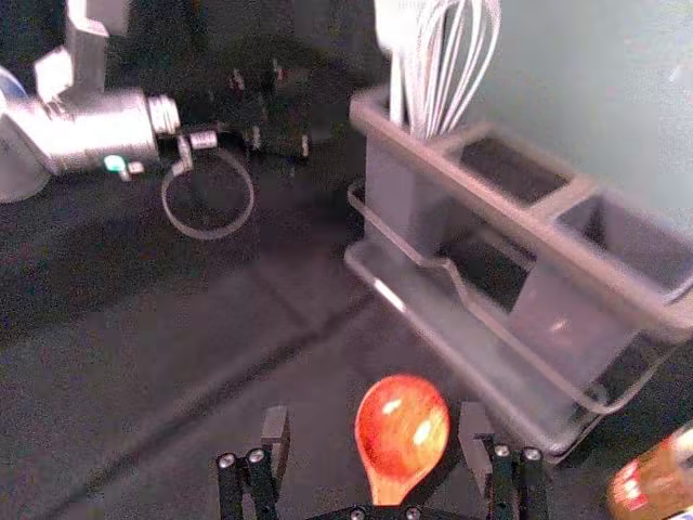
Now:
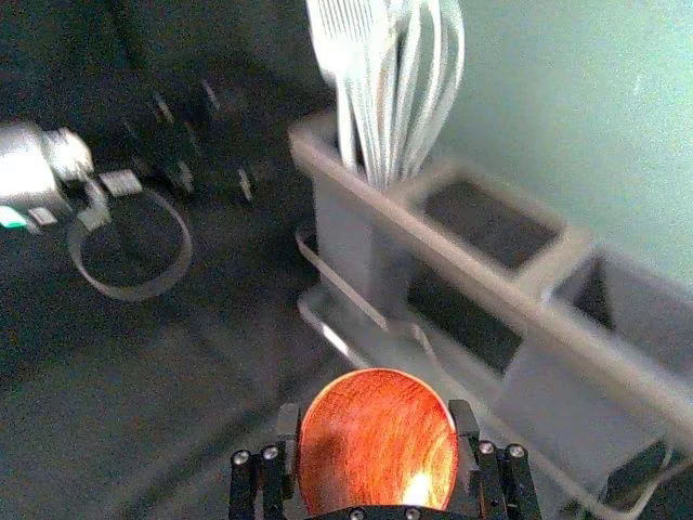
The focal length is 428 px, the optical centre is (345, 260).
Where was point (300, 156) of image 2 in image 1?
[357, 115]
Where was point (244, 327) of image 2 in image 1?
[297, 270]
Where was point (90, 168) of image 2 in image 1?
[179, 127]
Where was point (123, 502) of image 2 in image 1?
[201, 395]
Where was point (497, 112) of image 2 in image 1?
[536, 96]
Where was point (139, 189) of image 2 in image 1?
[215, 146]
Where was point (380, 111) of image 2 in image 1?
[426, 76]
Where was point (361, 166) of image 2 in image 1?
[407, 124]
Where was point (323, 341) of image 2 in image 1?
[365, 285]
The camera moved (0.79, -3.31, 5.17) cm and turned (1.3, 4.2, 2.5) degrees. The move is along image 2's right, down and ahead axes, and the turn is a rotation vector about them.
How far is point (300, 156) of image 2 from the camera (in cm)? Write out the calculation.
Match in image 1: (357, 115)
Lens distortion: small
Corrected for the turn = (357, 115) rotated by (-1.3, -4.2, -2.5) degrees = (320, 126)
Shift in y = 126 - 156 = -30 px
Pixels from centre = 126 - 260 = -134 px
Depth = (focal length * move down - pixels from centre * move ahead) / shift = (428 * (-3.31) - (-134) * 5.17) / (-30) = (-1416.68 - (-692.78)) / (-30) = -723.9 / (-30) = 24.1 cm
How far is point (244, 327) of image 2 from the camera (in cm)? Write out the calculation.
Match in image 1: (297, 270)
Lens distortion: small
Corrected for the turn = (297, 270) rotated by (-1.3, -4.2, -2.5) degrees = (266, 283)
Shift in y = 283 - 327 = -44 px
Pixels from centre = 283 - 260 = 23 px
Depth = (focal length * move down - pixels from centre * move ahead) / shift = (428 * (-3.31) - 23 * 5.17) / (-44) = (-1416.68 - 118.91) / (-44) = -1535.59 / (-44) = 34.9 cm
